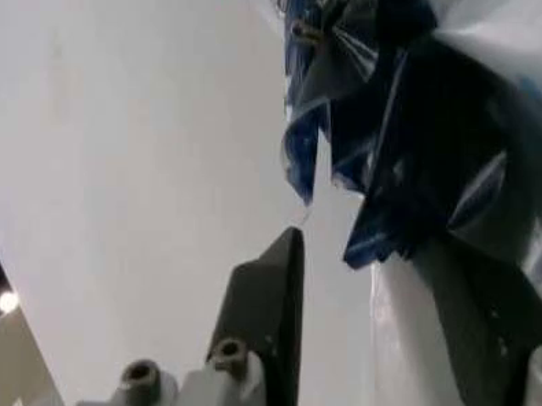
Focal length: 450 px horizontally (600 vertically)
measured depth of the bunched blue-patched handles seen at 394,129 ... 4.5 inches
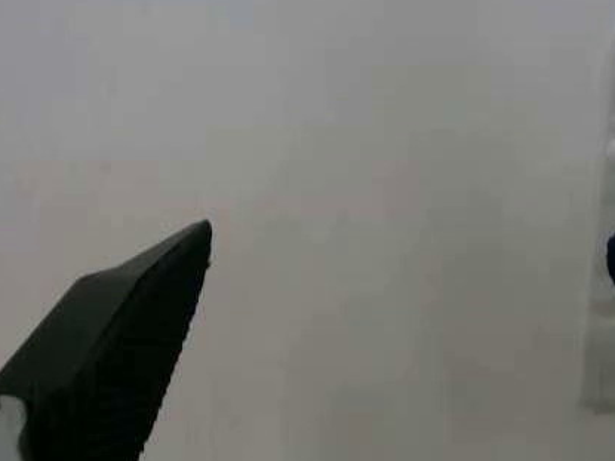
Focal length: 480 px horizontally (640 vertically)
measured depth of the spot at 260,251 ... 19.0 inches
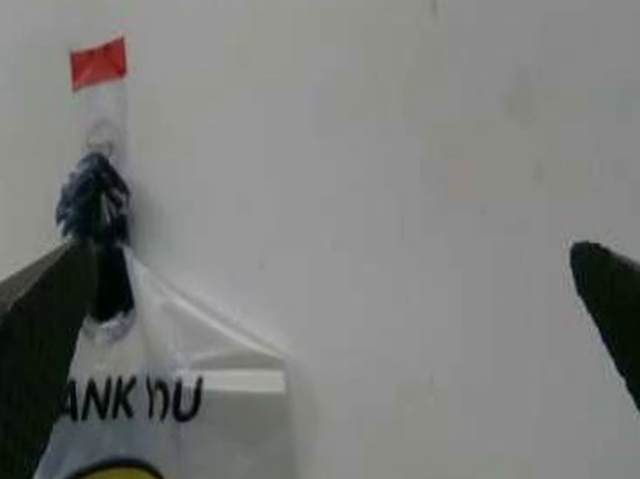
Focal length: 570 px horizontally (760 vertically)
measured depth of the spot at 22,94 ... 18.4 inches
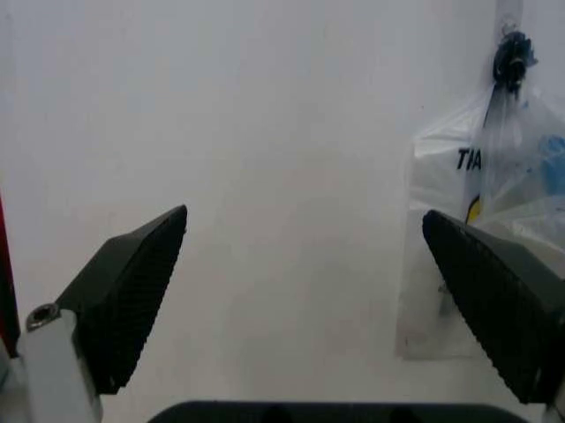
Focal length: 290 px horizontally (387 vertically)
measured depth of the spot at 268,82 ... 17.3 inches
